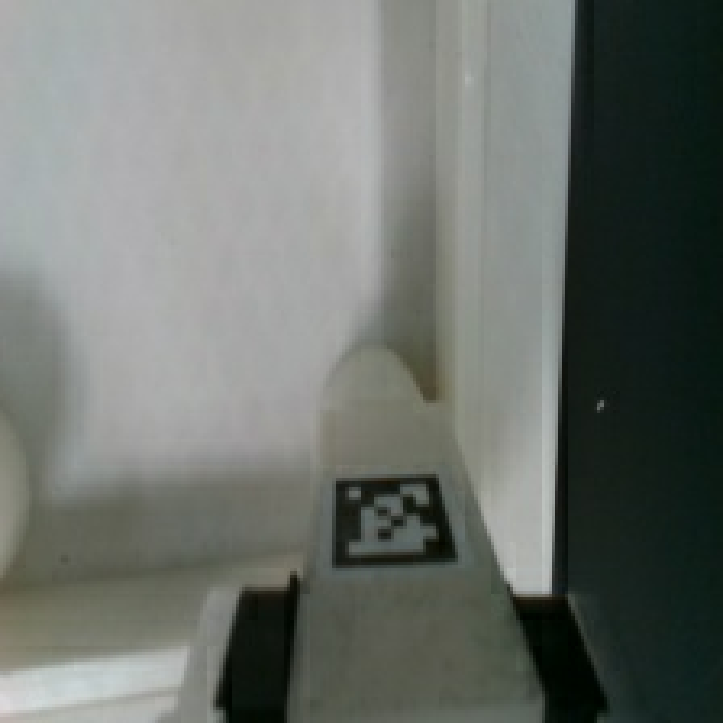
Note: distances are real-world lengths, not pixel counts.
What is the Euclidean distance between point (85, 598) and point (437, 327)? Close to 0.110 meters.
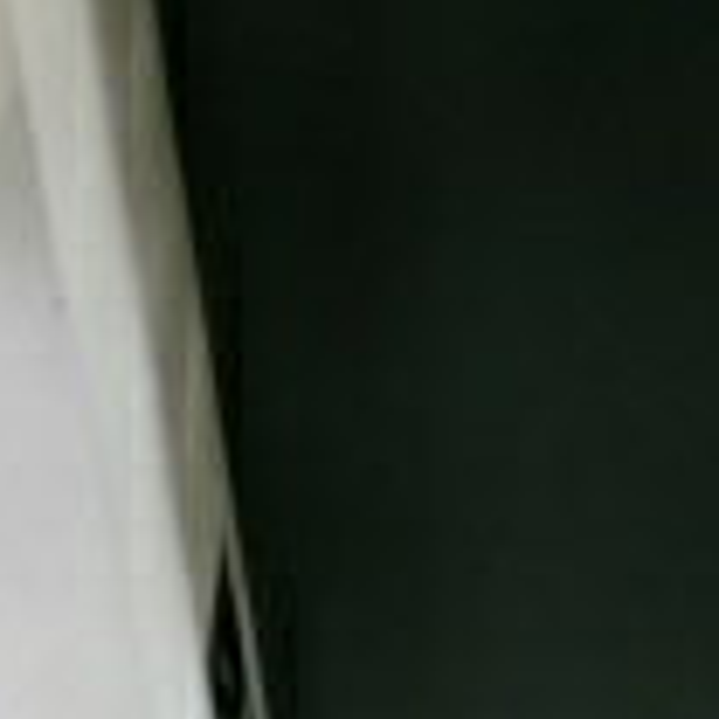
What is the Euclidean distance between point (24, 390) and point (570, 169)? Close to 0.064 meters.
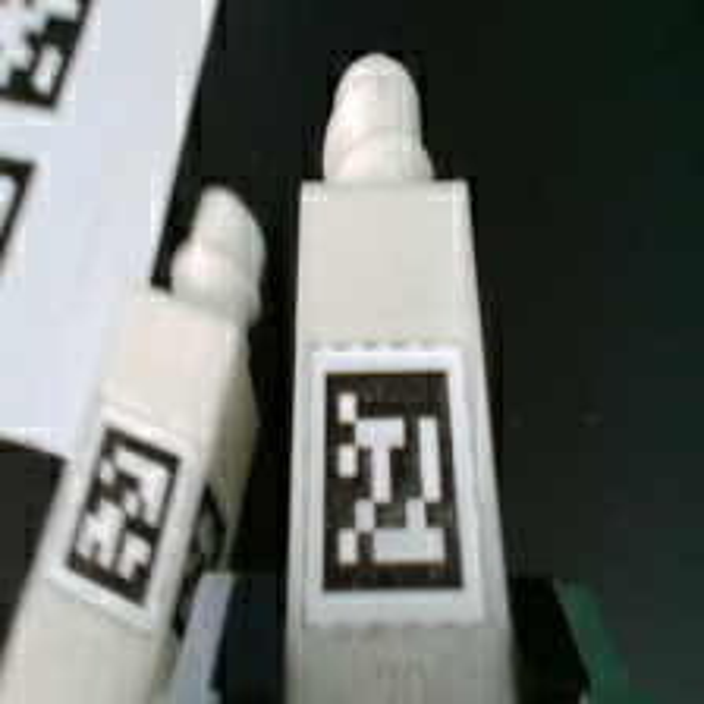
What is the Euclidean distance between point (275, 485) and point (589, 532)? Close to 0.096 meters.
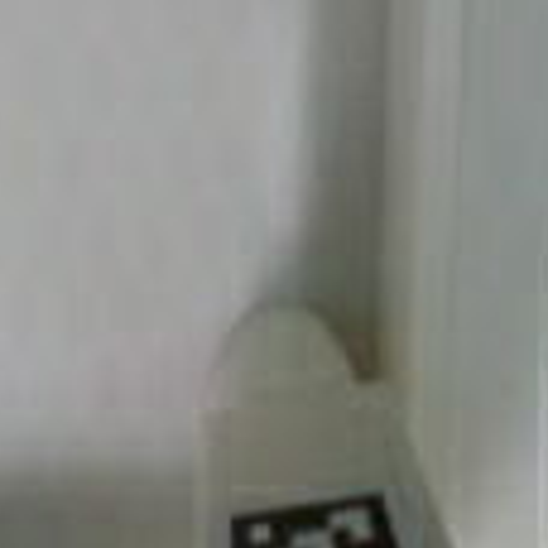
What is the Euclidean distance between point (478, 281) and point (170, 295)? Close to 0.057 meters.
